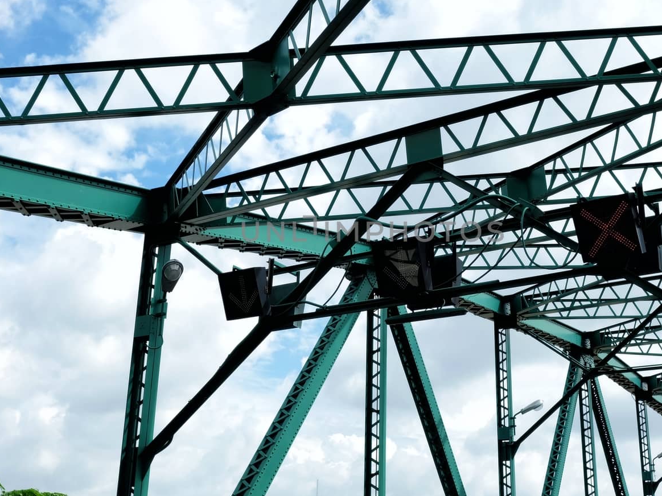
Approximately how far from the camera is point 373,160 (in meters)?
13.5

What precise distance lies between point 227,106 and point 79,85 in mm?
2107

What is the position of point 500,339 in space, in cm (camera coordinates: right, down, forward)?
(473, 255, 2286)

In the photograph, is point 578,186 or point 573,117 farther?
point 578,186

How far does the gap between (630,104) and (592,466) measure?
1686cm

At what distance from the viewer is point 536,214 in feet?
40.9

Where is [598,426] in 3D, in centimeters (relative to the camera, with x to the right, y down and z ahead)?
(933, 625, 2850)

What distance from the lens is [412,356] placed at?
65.6 ft

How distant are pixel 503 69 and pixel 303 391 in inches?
340

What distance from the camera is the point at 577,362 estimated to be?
81.1 ft

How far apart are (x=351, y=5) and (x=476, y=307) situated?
47.4ft

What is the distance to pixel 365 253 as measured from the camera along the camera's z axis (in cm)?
1297

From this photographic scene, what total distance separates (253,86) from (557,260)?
10039 millimetres

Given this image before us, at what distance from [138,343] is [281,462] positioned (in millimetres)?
3620

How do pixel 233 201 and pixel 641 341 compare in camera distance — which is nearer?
pixel 233 201

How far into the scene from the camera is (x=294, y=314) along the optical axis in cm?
1346

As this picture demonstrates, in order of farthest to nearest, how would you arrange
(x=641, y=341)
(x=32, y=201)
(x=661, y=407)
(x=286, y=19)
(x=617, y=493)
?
(x=661, y=407) → (x=617, y=493) → (x=641, y=341) → (x=32, y=201) → (x=286, y=19)

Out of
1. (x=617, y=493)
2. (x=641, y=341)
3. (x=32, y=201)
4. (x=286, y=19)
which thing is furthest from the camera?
(x=617, y=493)

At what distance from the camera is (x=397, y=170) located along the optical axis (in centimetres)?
1292

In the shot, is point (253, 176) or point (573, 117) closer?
point (573, 117)

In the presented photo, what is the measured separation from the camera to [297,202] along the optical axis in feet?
51.9

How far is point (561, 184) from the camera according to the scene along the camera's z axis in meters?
14.6

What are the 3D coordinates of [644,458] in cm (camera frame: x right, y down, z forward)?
(1192, 804, 3106)
